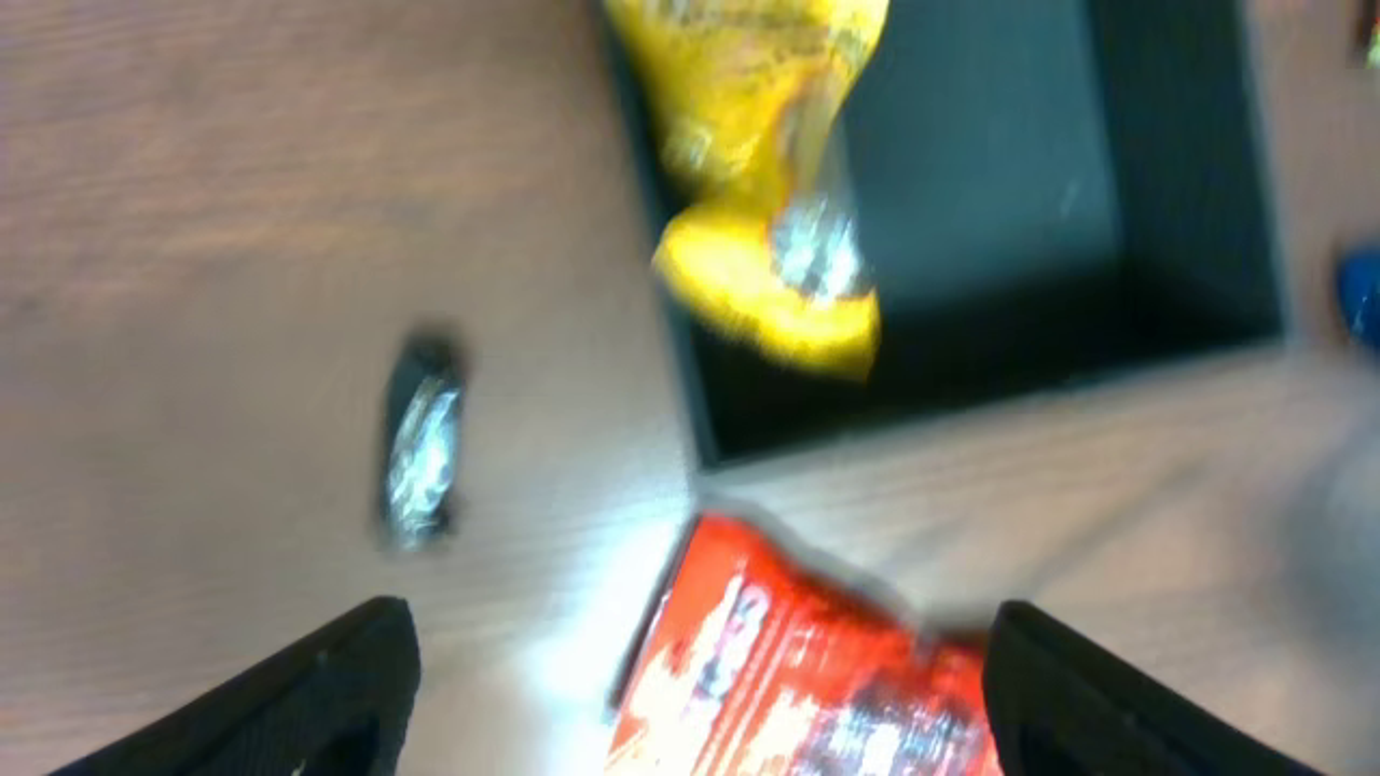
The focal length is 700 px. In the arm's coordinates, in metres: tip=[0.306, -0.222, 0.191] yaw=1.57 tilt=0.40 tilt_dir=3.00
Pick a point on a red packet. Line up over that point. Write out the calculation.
Red packet: at (788, 686)
Spot straight below the gripper: (667, 439)
Error right in the image: about 0.053 m
Error up in the image: about -0.110 m
Image right, in the arm's axes = (cos(yaw), sin(yaw)) = (cos(1.57), sin(1.57)) = (0.001, 1.000)
Image up, in the arm's axes = (-sin(yaw), cos(yaw)) = (-1.000, 0.001)
Move = error right * image right + error up * image up = 0.053 * (0.001, 1.000) + (-0.110) * (-1.000, 0.001) = (0.110, 0.053) m
Goal = tip + move = (0.306, -0.222) + (0.110, 0.053) = (0.416, -0.169) m
Length of the move = sqrt(0.110^2 + 0.053^2) = 0.122 m
Already lined up (within 0.02 m)? 0.122 >= 0.02, so no
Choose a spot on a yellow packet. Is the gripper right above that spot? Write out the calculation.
Yellow packet: at (749, 63)
Spot straight below the gripper: (667, 439)
Error right in the image: about 0.024 m
Error up in the image: about 0.127 m
Image right, in the arm's axes = (cos(yaw), sin(yaw)) = (cos(1.57), sin(1.57)) = (0.001, 1.000)
Image up, in the arm's axes = (-sin(yaw), cos(yaw)) = (-1.000, 0.001)
Move = error right * image right + error up * image up = 0.024 * (0.001, 1.000) + 0.127 * (-1.000, 0.001) = (-0.127, 0.024) m
Goal = tip + move = (0.306, -0.222) + (-0.127, 0.024) = (0.179, -0.198) m
Length of the move = sqrt((-0.127)^2 + 0.024^2) = 0.129 m
Lined up (within 0.02 m)? 0.129 >= 0.02, so no
